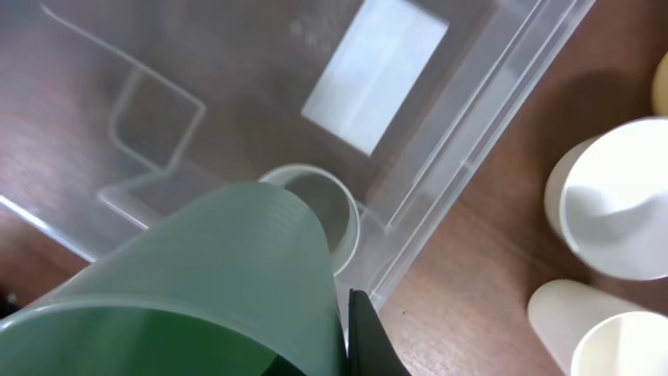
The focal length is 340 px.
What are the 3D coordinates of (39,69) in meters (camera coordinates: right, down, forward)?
(-0.273, -0.110, 0.314)

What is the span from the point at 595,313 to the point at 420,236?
16.3 cm

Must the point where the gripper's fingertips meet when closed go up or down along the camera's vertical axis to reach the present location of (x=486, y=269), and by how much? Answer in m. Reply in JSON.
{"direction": "down", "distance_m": 0.041}

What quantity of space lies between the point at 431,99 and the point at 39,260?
1.349ft

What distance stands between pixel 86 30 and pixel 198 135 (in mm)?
140

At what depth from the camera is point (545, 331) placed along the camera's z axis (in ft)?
0.90

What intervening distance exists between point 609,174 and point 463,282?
0.15m

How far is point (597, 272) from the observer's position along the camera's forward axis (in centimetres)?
30.0

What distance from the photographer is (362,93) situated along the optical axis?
295mm

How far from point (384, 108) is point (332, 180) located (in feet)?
0.26

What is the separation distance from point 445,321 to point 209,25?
34.4cm

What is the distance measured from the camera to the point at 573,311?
9.78 inches

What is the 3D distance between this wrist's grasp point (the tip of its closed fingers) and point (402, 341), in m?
0.26

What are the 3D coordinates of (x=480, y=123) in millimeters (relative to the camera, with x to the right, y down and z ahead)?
(78, -33, 177)

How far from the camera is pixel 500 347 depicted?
31.4 cm

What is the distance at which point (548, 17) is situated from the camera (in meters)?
0.28

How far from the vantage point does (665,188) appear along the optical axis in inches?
11.02

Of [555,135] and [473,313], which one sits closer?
[555,135]

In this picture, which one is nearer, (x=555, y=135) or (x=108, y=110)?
(x=555, y=135)

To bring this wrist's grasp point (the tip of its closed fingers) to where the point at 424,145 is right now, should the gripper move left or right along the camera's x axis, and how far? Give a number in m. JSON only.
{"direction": "right", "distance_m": 0.082}

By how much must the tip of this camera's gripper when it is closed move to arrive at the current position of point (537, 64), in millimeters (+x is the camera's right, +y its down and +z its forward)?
(101, -95, 70)

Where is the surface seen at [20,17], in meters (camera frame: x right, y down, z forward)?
(-0.286, -0.156, 0.310)

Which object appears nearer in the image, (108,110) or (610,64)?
(610,64)

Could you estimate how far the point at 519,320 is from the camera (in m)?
0.31

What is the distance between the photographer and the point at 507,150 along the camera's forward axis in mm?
293
